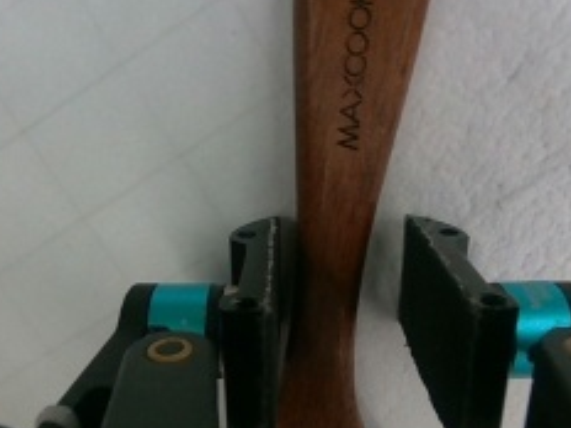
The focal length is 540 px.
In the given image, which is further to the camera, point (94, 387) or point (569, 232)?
point (569, 232)

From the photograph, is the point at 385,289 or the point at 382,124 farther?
the point at 385,289

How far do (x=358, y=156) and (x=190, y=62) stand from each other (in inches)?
1.46

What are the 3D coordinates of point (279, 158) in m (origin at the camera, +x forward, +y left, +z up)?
(0.102, 0.001, 0.010)

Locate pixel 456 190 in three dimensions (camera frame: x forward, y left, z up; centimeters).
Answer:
(10.2, -3.3, 0.4)

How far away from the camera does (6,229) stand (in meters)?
0.107

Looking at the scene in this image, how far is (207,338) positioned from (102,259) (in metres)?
0.044

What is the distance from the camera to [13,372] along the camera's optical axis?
0.369ft

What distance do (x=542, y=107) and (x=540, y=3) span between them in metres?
0.018

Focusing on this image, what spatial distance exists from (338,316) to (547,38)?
0.205 feet

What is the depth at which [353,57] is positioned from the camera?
0.083 meters

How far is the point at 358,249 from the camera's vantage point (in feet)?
0.291

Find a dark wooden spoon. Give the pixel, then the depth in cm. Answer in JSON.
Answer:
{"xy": [353, 121], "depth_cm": 8.5}

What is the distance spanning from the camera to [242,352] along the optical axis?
66mm

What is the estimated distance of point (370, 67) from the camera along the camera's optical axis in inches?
3.27

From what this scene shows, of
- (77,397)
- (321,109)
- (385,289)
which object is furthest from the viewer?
(385,289)

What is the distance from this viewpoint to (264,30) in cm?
9.8

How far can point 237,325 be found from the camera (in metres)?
0.066
